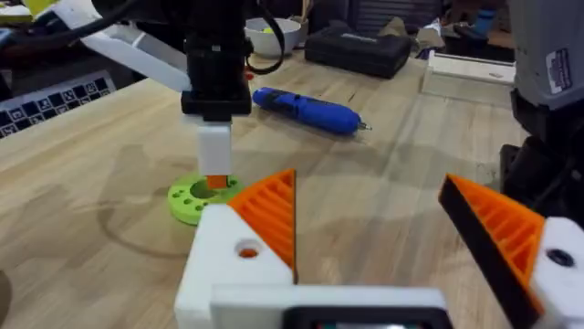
1. Is pixel [550, 210] further back in the scene than pixel [67, 107]?
No.
2. Which one is less deep in the scene, pixel [129, 143] or pixel [429, 254]?
Pixel [429, 254].
3. Distance from pixel [550, 210] to pixel [376, 194], in m?
Approx. 0.196m.
